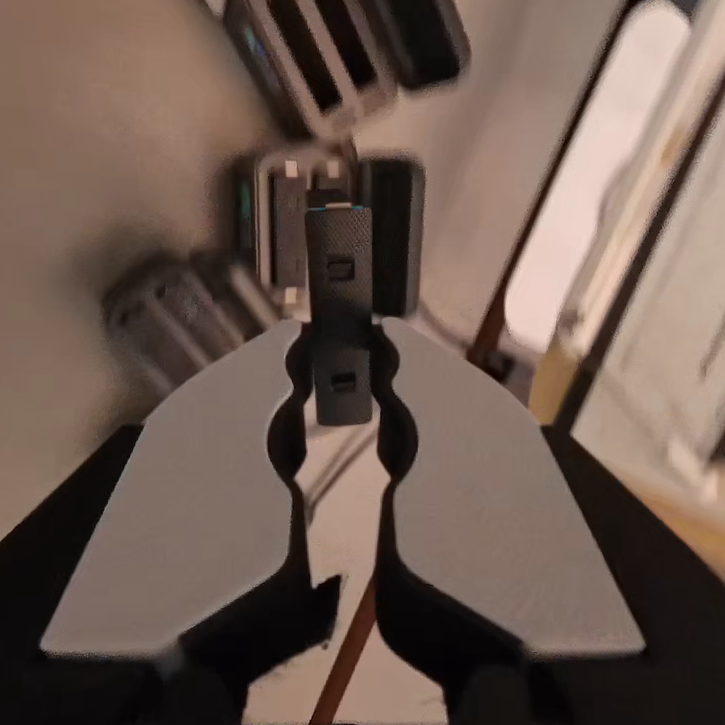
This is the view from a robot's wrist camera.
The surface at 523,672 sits 63 millimetres from the camera.
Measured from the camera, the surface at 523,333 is 405 millimetres away.
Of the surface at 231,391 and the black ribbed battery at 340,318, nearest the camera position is the surface at 231,391.
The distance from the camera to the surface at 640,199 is 277 millimetres.
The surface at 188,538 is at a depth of 75 millimetres.
